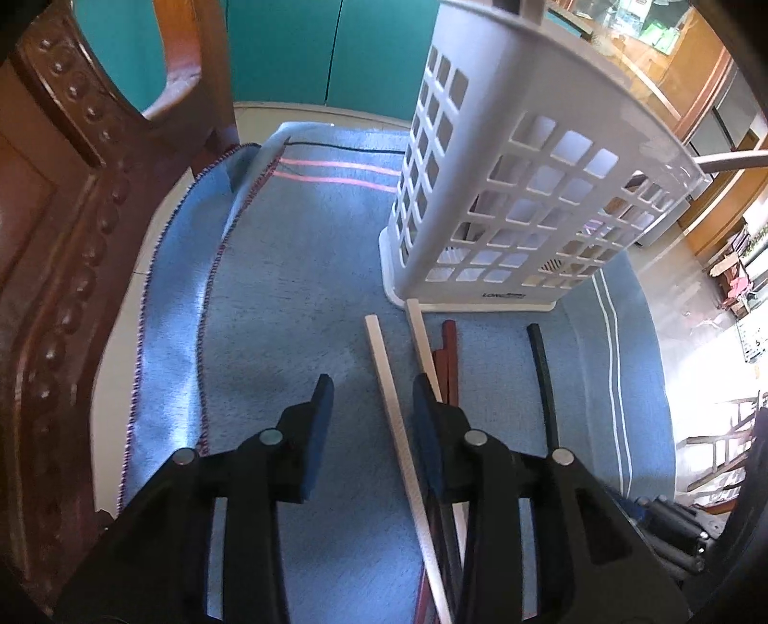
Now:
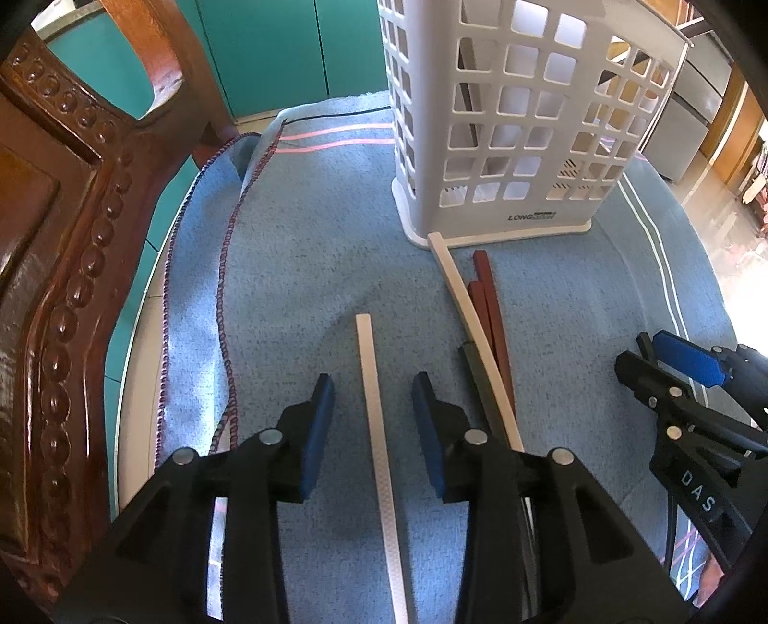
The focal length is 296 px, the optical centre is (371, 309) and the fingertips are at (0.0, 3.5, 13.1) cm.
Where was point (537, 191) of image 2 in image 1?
[516, 278]
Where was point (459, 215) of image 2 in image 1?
[439, 288]
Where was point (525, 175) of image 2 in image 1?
[510, 266]
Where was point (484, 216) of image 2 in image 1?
[461, 291]
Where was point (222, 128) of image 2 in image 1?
[223, 129]
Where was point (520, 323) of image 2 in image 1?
[473, 390]
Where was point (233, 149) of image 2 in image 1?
[231, 159]
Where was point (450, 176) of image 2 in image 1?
[444, 259]
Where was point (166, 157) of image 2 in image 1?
[167, 167]
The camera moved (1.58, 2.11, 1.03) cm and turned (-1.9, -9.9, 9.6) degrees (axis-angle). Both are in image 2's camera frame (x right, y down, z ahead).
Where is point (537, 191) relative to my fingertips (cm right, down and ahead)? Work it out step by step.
Match in image 1: (516, 278)
Lens distortion: too large to triangulate
Estimated depth ≈ 12.3 cm
Right of the camera ≈ 8.4 cm
Down from the camera ≈ -5.9 cm
Offset = (right, down, depth) - fingertips = (8.4, -5.9, 12.3) - (0.0, 3.5, 13.1) = (8.4, -9.4, -0.8) cm
Would the fingertips close on that exact spot? no
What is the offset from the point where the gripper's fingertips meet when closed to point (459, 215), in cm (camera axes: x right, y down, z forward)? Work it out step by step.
Match in image 1: (439, 288)
Lens distortion: too large to triangulate
Estimated depth ≈ 13.6 cm
Right of the camera ≈ 4.3 cm
Down from the camera ≈ -4.6 cm
Offset = (right, down, depth) - fingertips = (4.3, -4.6, 13.6) - (0.0, 3.5, 13.1) = (4.3, -8.1, 0.5) cm
Would the fingertips close on that exact spot? no
